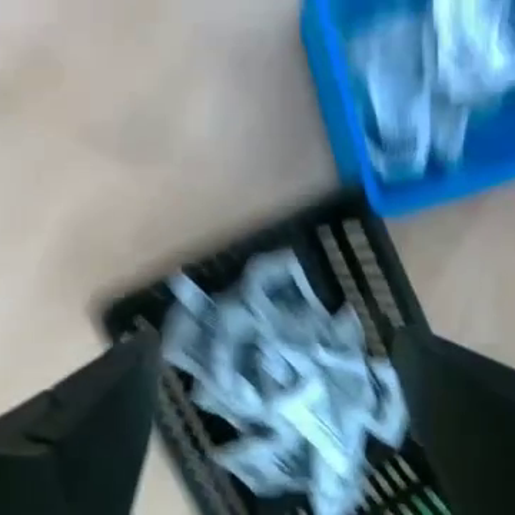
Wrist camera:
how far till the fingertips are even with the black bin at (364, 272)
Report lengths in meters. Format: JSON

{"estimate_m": 0.085}

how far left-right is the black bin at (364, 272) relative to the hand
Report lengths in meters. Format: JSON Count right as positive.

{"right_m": 0.045}

